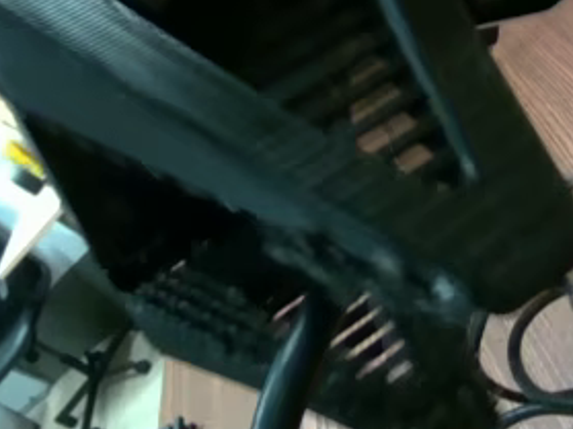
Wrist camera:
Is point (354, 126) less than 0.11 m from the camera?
yes
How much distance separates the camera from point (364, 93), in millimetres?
85 mm
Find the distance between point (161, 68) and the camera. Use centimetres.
8.0 cm
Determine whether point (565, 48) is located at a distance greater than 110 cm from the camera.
no
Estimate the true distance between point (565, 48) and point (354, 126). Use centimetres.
45.9 cm
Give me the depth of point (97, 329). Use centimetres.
275.3 cm
